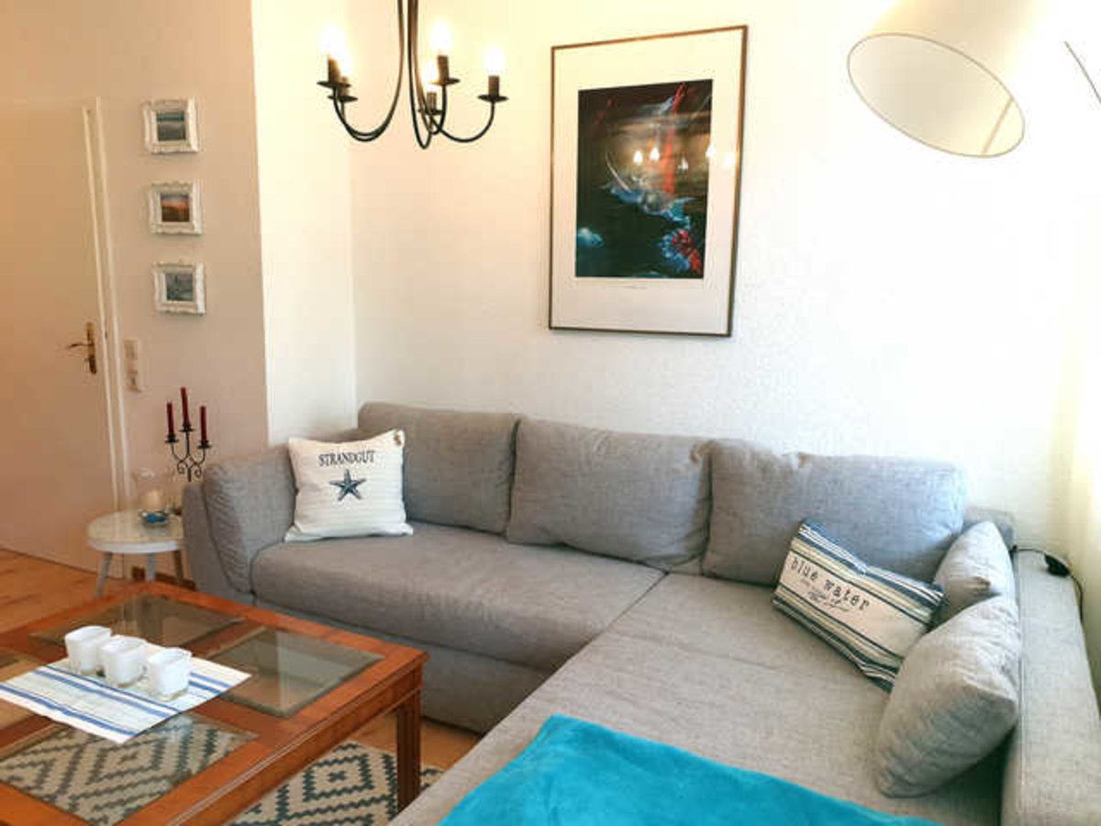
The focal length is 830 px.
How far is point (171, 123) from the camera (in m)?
3.121
